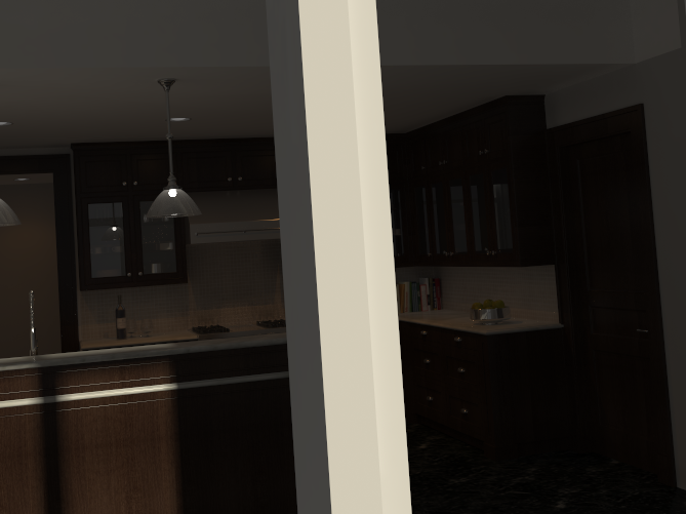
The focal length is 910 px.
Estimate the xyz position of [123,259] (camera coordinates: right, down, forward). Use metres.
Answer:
(-1.87, 0.02, 7.70)

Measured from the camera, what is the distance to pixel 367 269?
117cm

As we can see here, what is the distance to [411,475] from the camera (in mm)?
6258

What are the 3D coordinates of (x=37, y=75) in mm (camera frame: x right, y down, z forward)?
(-1633, -968, 4736)

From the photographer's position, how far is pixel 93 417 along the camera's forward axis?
4.72m

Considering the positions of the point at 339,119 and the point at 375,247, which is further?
the point at 375,247

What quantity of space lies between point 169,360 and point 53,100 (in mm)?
1865

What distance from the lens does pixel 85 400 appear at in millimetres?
4701

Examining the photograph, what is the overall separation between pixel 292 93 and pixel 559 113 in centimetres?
569

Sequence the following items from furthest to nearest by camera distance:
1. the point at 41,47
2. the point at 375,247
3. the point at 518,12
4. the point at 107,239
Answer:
the point at 107,239, the point at 518,12, the point at 41,47, the point at 375,247

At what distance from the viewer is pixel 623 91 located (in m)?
5.77

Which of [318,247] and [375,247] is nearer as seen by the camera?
[318,247]

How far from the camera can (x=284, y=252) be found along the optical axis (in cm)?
121

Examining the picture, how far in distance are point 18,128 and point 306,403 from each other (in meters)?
5.99

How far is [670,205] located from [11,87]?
390 centimetres

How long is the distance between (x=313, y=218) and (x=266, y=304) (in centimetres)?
734

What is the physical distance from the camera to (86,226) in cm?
760

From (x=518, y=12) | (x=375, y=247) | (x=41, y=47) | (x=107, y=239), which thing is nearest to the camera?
(x=375, y=247)

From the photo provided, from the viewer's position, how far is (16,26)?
4.53 m

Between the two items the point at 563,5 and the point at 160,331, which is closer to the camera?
the point at 563,5

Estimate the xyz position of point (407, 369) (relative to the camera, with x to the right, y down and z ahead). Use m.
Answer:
(0.56, 0.98, 8.06)

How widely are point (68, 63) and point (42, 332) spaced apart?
7.18m

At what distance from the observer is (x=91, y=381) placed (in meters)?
4.72
